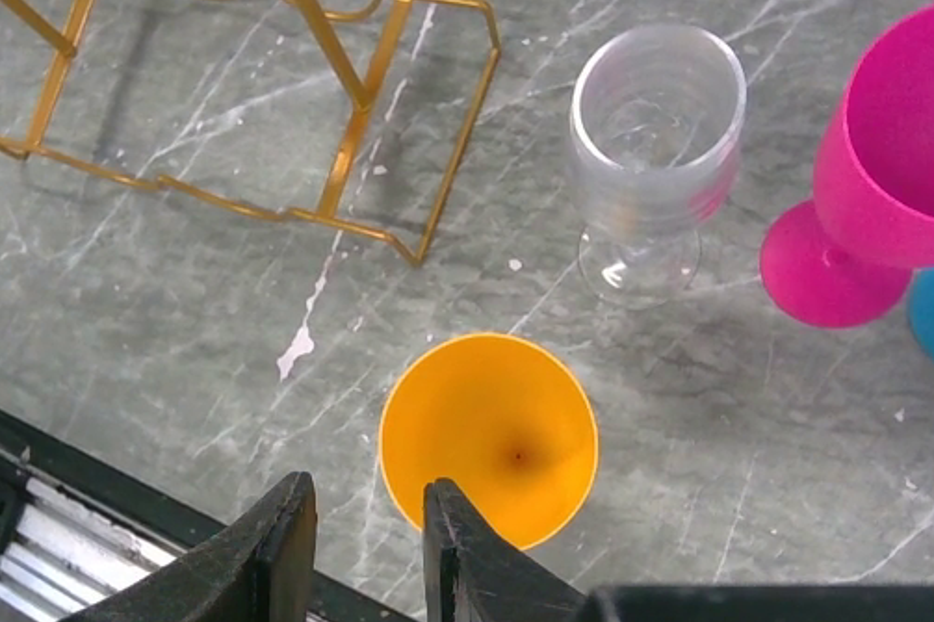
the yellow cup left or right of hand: right
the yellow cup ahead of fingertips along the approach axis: 13.4 centimeters
